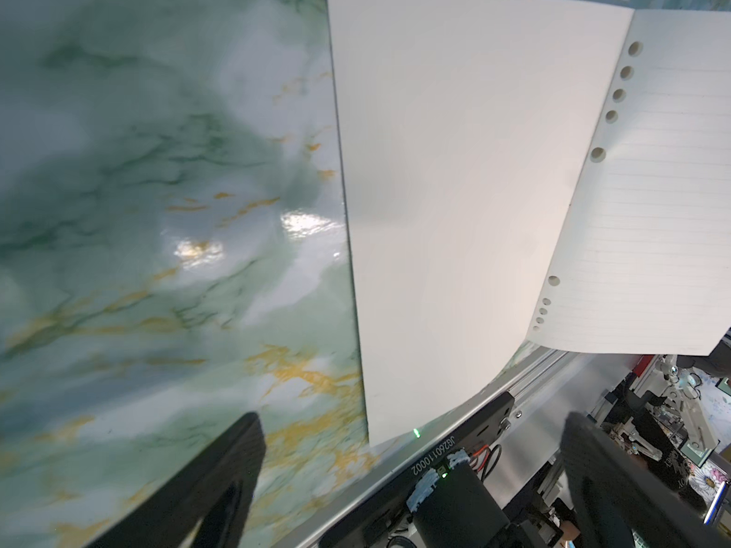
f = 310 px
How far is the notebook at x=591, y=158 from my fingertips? 17.5 centimetres.
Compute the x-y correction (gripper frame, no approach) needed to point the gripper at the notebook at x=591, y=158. Right by 11.0 centimetres, up by 5.2 centimetres.
